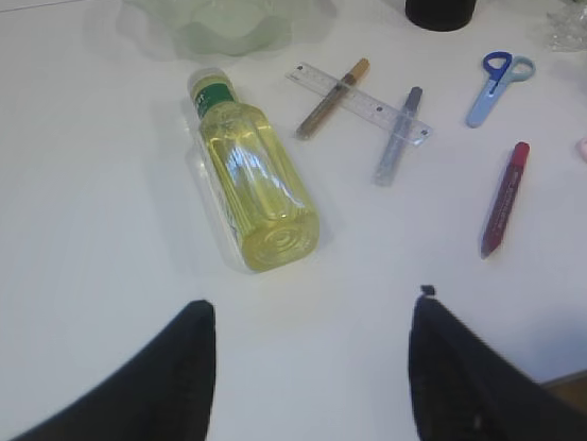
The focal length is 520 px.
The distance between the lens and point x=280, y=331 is 37.7 cm.
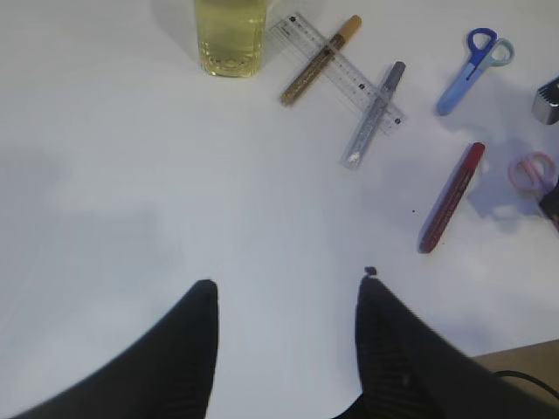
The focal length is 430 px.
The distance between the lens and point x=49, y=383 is 34.1 cm.
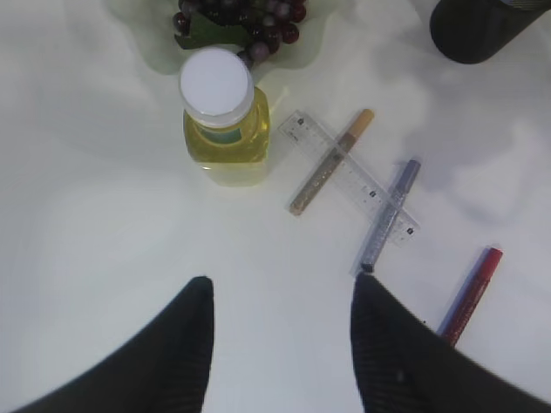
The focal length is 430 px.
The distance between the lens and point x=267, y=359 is 41.2 cm.
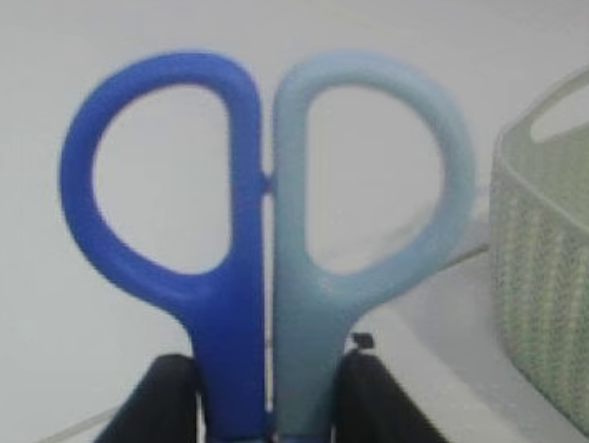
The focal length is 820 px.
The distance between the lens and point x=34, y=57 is 56.0 cm.
